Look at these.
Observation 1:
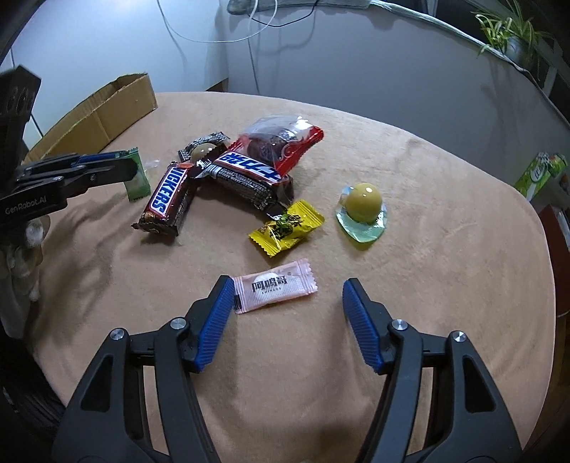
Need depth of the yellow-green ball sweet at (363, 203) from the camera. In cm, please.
~14 centimeters
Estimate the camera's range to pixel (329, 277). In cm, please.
~13 centimeters
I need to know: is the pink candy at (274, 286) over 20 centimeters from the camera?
no
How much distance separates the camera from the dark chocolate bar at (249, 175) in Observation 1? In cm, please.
~15 centimeters
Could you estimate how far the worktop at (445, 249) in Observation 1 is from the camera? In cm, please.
~14 centimeters
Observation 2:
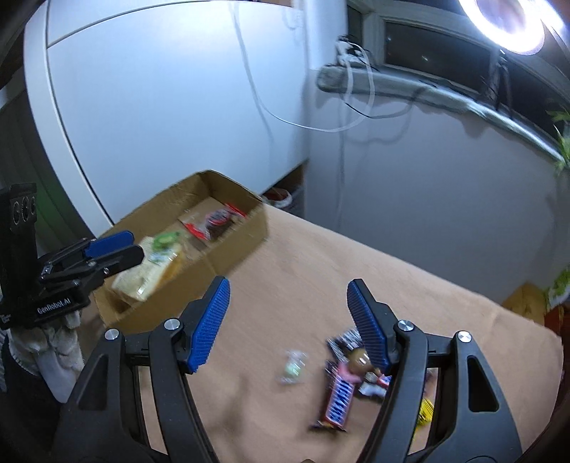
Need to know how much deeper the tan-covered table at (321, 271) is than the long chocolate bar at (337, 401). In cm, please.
~13 centimeters
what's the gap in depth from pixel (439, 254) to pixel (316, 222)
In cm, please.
~31 centimeters
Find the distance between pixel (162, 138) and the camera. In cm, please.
~32 centimeters
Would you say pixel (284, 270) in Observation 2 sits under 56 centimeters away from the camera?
yes
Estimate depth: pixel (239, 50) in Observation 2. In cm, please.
~35 centimeters
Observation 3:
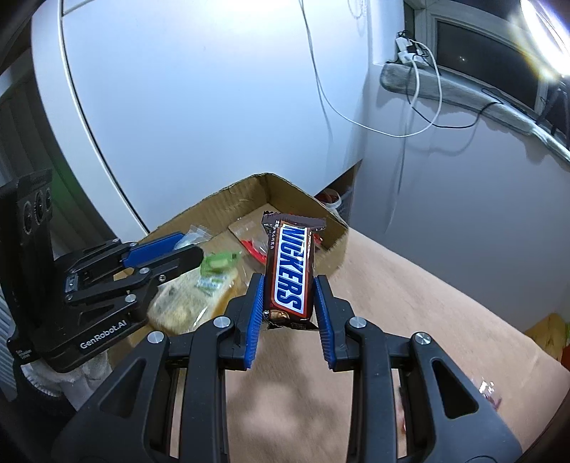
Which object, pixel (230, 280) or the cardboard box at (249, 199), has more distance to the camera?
the cardboard box at (249, 199)
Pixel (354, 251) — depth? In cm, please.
~28 centimeters
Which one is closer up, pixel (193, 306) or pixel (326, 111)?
pixel (193, 306)
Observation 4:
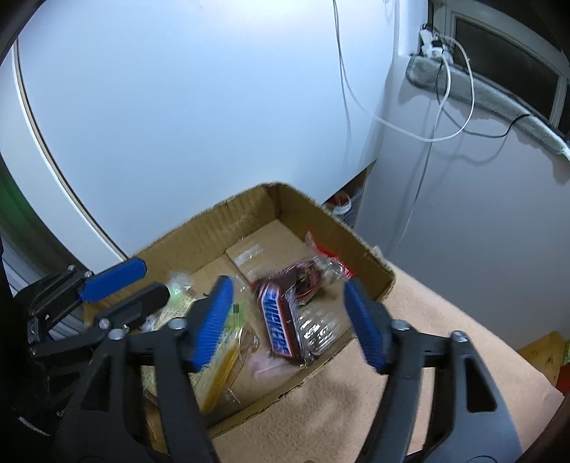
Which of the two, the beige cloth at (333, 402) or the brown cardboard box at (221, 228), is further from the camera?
the brown cardboard box
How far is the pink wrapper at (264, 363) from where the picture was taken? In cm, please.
~17 centimeters
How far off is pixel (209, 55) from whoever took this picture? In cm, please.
~15 centimeters
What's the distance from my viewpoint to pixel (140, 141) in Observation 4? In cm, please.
~16 centimeters
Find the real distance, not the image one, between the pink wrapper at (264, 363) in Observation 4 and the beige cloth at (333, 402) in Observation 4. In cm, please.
~7 centimeters
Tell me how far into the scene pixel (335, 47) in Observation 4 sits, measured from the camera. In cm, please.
~25 centimeters
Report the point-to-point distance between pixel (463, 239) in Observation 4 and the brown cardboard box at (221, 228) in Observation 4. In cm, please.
~63 centimeters
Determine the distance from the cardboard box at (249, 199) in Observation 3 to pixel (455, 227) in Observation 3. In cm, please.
~60 centimeters
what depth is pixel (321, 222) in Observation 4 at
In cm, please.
~21 centimeters
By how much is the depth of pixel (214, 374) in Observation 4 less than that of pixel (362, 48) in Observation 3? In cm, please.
26 centimeters
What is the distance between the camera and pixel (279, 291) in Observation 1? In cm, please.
~12 centimeters
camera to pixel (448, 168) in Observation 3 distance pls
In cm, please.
~46 centimeters
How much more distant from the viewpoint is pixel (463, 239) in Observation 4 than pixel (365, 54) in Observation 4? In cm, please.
~19 centimeters
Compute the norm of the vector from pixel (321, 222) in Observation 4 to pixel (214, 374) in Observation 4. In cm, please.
~16 centimeters
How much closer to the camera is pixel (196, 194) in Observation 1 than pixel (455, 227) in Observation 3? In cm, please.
36 centimeters
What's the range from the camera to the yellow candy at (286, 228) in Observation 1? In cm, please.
~14 centimeters
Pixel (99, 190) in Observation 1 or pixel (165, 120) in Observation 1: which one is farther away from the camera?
pixel (165, 120) in Observation 1
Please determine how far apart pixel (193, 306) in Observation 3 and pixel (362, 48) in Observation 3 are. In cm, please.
~63 centimeters
